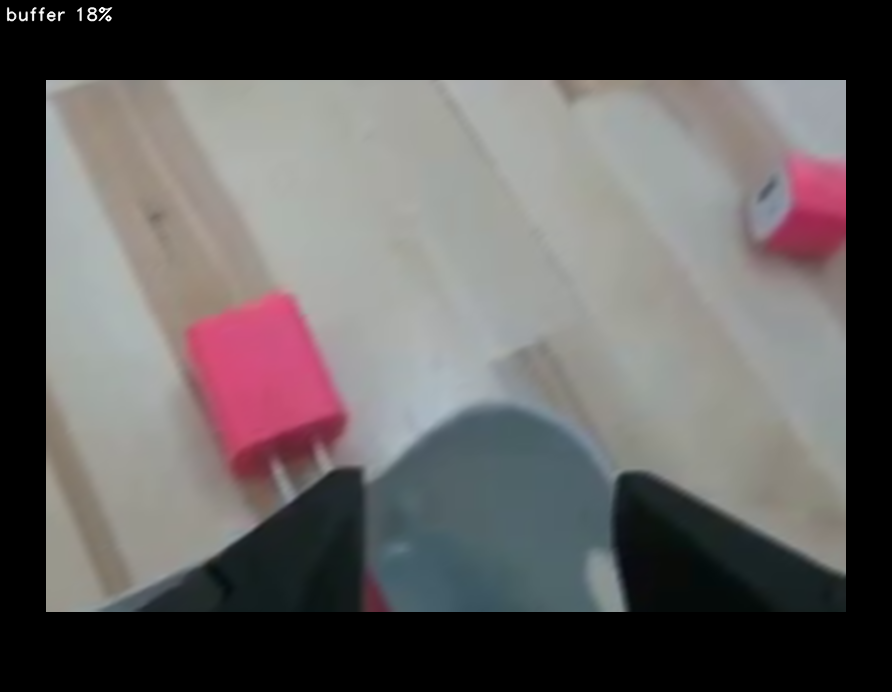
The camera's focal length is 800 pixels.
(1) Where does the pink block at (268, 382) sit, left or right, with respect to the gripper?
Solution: Left.
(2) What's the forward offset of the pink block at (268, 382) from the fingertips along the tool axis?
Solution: 3.9 inches.
